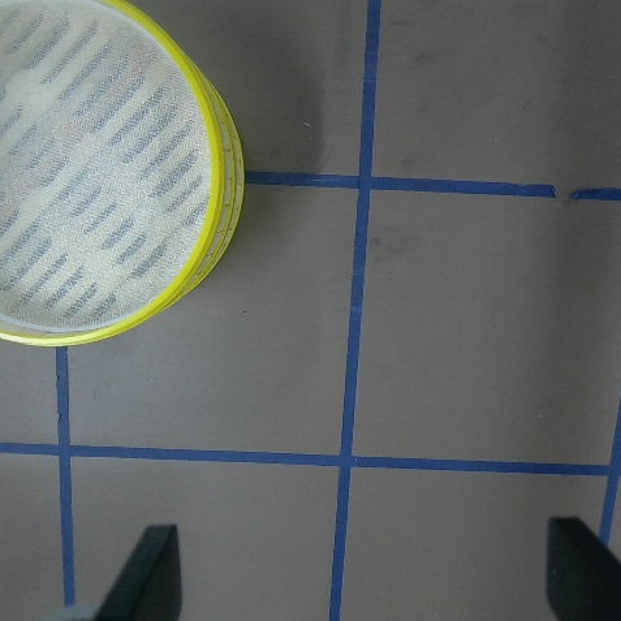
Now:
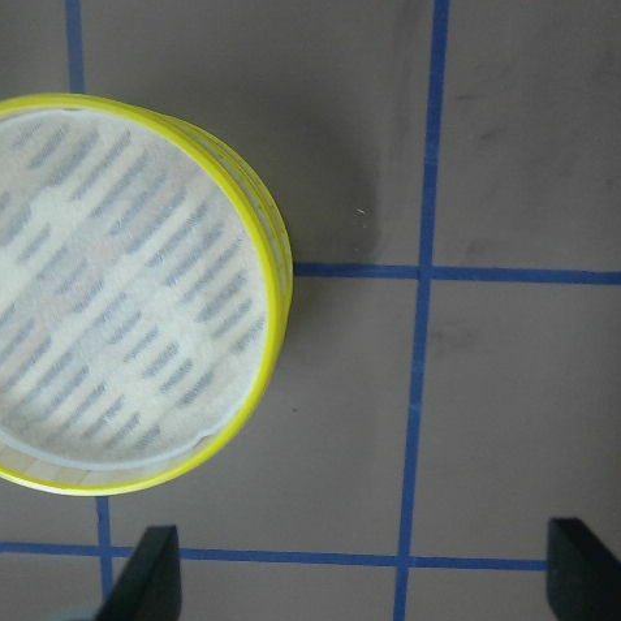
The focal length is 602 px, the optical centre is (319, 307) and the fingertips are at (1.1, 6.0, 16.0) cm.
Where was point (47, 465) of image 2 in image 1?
[10, 325]
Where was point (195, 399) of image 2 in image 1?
[149, 270]
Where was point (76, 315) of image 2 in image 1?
[42, 189]
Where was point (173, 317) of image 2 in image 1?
[131, 191]
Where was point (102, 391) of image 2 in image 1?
[63, 261]
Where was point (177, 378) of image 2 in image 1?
[133, 249]
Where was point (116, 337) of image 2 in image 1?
[78, 210]
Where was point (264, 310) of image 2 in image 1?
[211, 184]
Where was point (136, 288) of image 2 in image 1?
[97, 164]
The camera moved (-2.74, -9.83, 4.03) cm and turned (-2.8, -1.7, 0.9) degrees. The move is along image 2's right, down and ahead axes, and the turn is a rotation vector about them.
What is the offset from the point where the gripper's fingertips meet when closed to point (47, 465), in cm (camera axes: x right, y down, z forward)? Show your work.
Match in image 1: (10, 325)
Lens distortion: small
Without the rotation = (10, 325) rotated by (2.8, 1.7, -0.9) degrees = (32, 300)
Shift in y = 300 - 465 = -165 px
Pixels from centre = 300 - 307 = -7 px
Depth = (focal length * move down - pixels from centre * move ahead) / shift = (602 * (-9.83) - (-7) * 4.03) / (-165) = (-5917.66 - (-28.21)) / (-165) = -5889.45 / (-165) = 35.7 cm
Right of the camera = (x - centre x) * depth / focal length = (47 - 319) * 35.7 / 602 = -16.1 cm
Down from the camera = (y - centre y) * depth / focal length = (465 - 307) * 35.7 / 602 = 9.4 cm
From the fingertips = (right, down, depth) - fingertips = (-16.1, 9.4, 35.7) - (1.1, 6.0, 16.0) = (-17.2, 3.4, 19.7) cm
Would closing now pinch that exact spot? no
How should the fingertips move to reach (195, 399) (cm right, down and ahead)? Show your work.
Match in image 1: (149, 270)
Lens distortion: small
Without the rotation = (149, 270) rotated by (2.8, 1.7, -0.9) degrees = (167, 243)
Shift in y = 243 - 399 = -156 px
Pixels from centre = 243 - 307 = -64 px
Depth = (focal length * move down - pixels from centre * move ahead) / shift = (602 * (-9.83) - (-64) * 4.03) / (-156) = (-5917.66 - (-257.92)) / (-156) = -5659.74 / (-156) = 36.3 cm
Right of the camera = (x - centre x) * depth / focal length = (195 - 319) * 36.3 / 602 = -7.5 cm
Down from the camera = (y - centre y) * depth / focal length = (399 - 307) * 36.3 / 602 = 5.5 cm
From the fingertips = (right, down, depth) - fingertips = (-7.5, 5.5, 36.3) - (1.1, 6.0, 16.0) = (-8.6, -0.5, 20.3) cm
Would closing now pinch that exact spot? no
